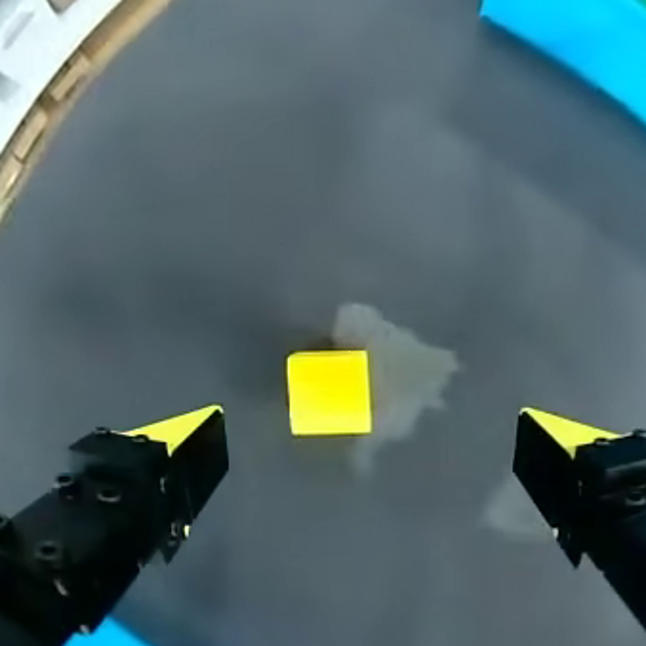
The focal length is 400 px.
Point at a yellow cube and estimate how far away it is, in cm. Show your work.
Location: (326, 382)
Endpoints: (288, 393), (368, 393)
Size in pixels = 368 - 288 = 80 px
True size ≈ 3.0 cm
Depth = focal length × true size / size in pixels = 400 × 3.0 / 80 = 15.0 cm
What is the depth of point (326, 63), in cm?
19.9
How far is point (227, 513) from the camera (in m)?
0.159
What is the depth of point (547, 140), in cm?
19.5
